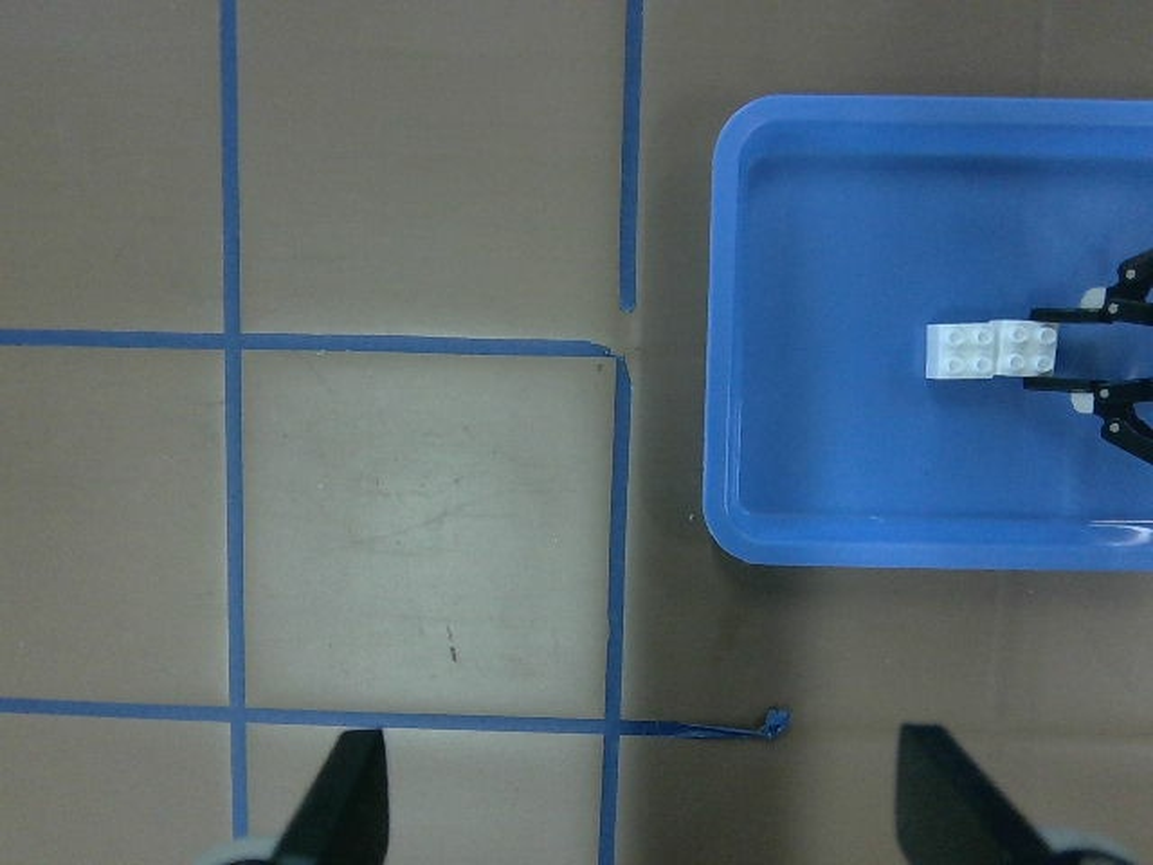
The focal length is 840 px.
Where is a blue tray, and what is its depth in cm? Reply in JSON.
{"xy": [874, 217], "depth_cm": 49.5}
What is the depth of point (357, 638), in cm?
53.2
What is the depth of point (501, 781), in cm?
53.9
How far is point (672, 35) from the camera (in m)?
0.489
